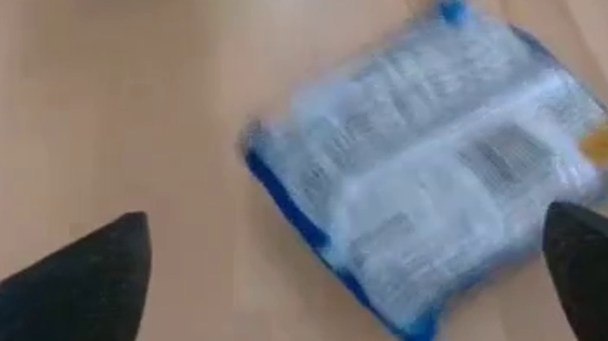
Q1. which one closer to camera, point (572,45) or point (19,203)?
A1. Point (19,203)

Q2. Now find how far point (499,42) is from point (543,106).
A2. 3.4 cm

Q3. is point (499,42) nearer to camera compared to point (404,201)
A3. No

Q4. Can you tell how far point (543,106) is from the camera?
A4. 20.0 cm

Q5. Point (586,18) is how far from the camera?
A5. 26.9 cm

